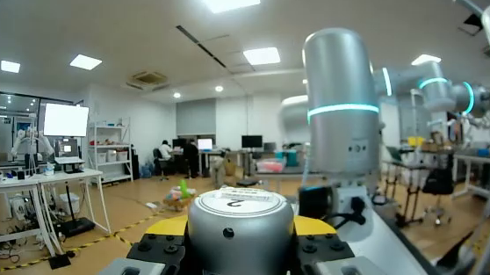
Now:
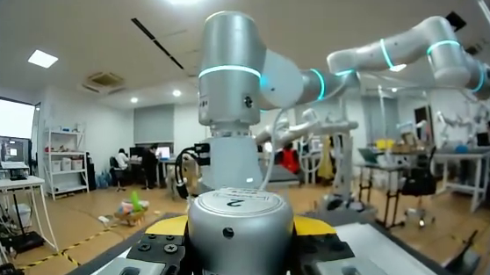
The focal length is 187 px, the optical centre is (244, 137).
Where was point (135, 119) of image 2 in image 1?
[178, 113]
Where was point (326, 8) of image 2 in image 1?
[356, 13]
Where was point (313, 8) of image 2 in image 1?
[344, 13]
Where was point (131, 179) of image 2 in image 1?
[174, 169]
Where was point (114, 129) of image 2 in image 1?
[157, 122]
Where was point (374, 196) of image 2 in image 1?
[399, 191]
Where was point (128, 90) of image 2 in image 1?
[171, 86]
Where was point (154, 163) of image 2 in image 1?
[196, 154]
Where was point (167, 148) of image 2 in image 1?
[209, 140]
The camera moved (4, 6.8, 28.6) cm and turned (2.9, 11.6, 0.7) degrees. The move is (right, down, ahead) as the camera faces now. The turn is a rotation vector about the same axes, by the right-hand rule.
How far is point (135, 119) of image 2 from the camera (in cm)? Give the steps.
Same point in image 1: (178, 113)
Lens distortion: too large to triangulate
Depth by eye ≈ 519.4 cm
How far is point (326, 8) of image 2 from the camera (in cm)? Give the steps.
Same point in image 1: (356, 13)
Lens distortion: too large to triangulate
Depth by eye ≈ 175.7 cm
